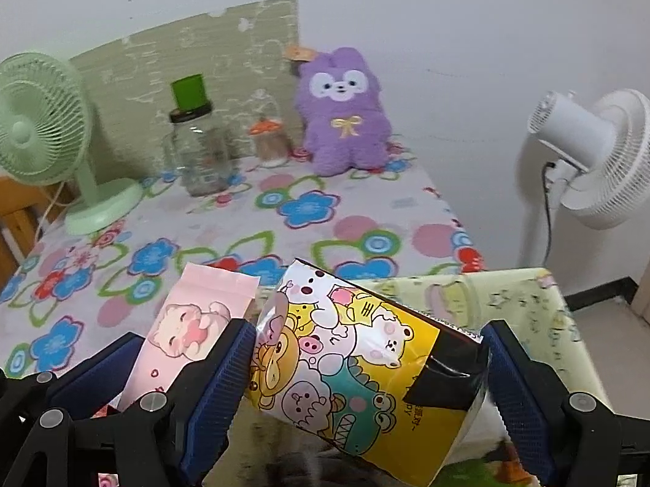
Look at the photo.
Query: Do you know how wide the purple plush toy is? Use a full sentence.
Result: Edge to edge, the purple plush toy spans 12.2 cm.
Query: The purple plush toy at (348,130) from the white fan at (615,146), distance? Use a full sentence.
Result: Taking depth into account, the purple plush toy at (348,130) and the white fan at (615,146) are 47.3 cm apart.
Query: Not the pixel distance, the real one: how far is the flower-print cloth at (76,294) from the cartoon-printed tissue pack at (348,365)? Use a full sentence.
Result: In the real scene, the flower-print cloth at (76,294) and the cartoon-printed tissue pack at (348,365) are separated by 47.4 cm, point to point.
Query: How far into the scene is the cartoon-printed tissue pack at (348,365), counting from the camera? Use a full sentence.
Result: Measured from the camera, the cartoon-printed tissue pack at (348,365) is 10.1 cm away.
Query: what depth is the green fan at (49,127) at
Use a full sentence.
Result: The green fan at (49,127) has a depth from the camera of 37.5 cm.
